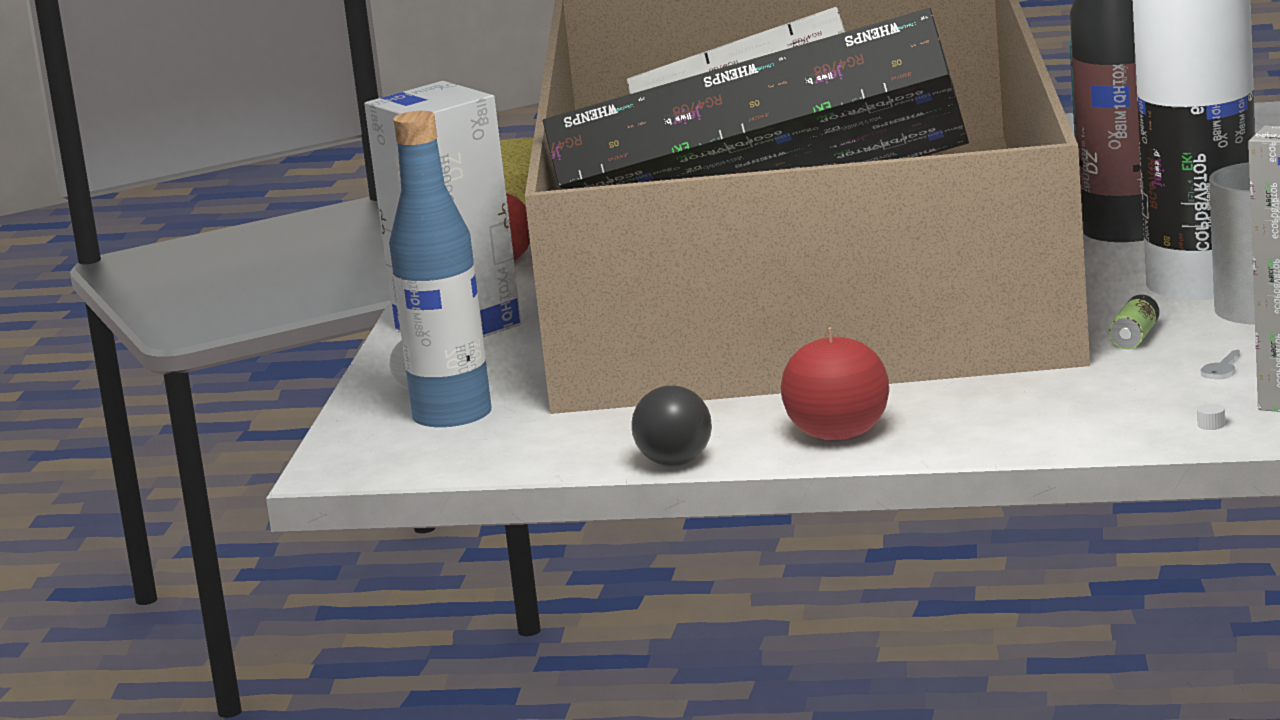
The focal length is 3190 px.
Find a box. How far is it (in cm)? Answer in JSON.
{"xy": [773, 112], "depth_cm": 238.6}
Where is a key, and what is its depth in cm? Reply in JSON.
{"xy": [1221, 367], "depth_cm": 231.1}
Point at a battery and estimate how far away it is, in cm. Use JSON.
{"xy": [1134, 321], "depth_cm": 236.4}
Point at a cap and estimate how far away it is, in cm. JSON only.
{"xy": [1211, 416], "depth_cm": 220.8}
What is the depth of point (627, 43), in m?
2.879
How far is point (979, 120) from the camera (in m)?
2.900
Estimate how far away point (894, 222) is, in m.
2.313
